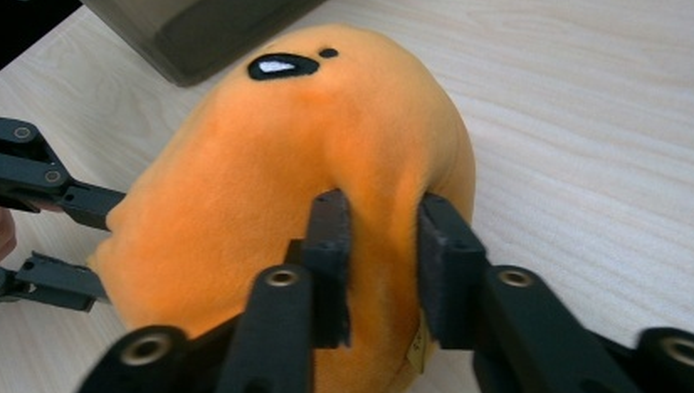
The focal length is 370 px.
farther target (point x=667, y=269, the toy at x=378, y=222): Point x=667, y=269.
point x=545, y=195/point x=368, y=224 farther from lens: Point x=545, y=195.
point x=325, y=106 depth from viewpoint: 9.1 cm.
